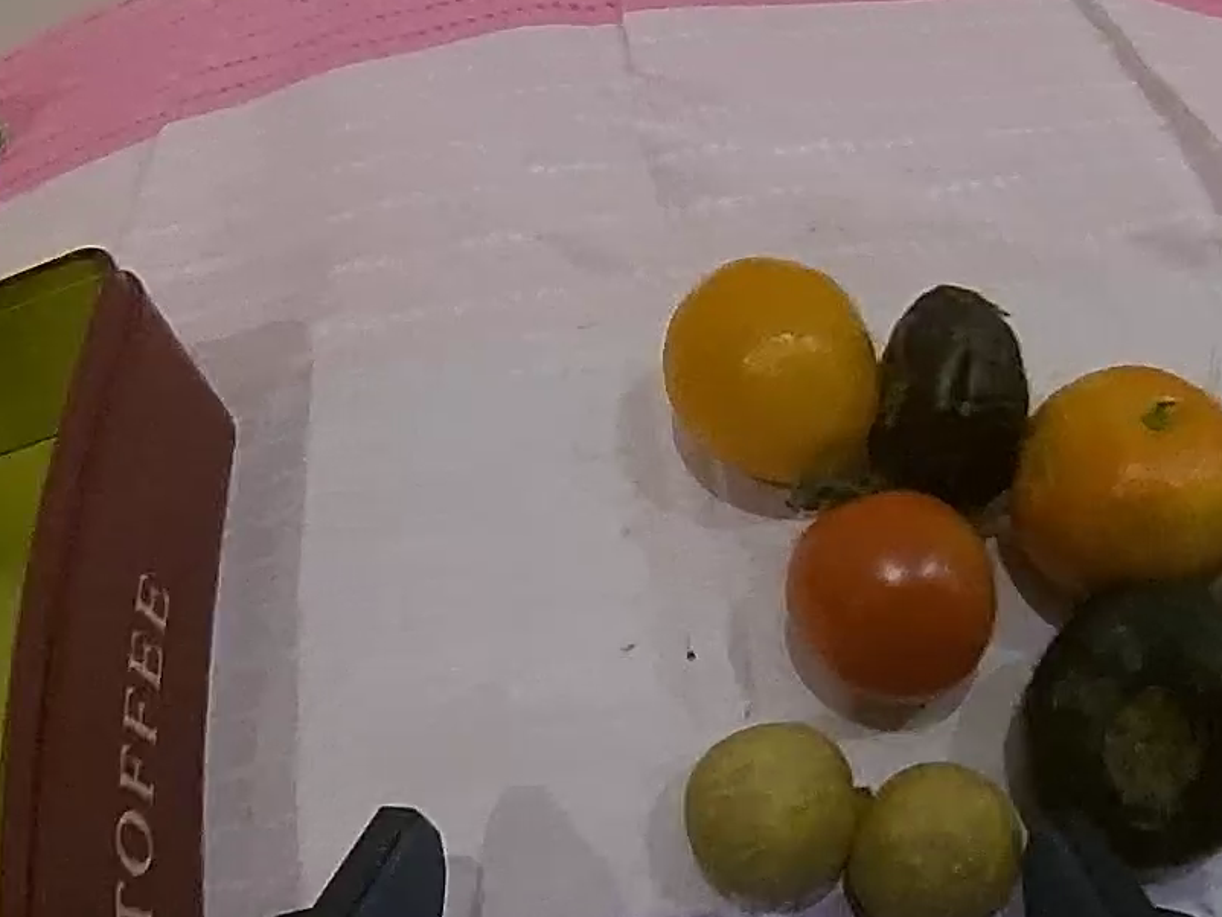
Q: Suppose two copies of the orange @ (1135, 483) slid sideways at the same speed in opposite directions. Which way, right or left, is the one that exits the photo last going?
A: left
Q: Reading the scene left to right like a line of text, which comes first, the green fruit @ (771, 806) or the orange @ (1135, 483)?
A: the green fruit
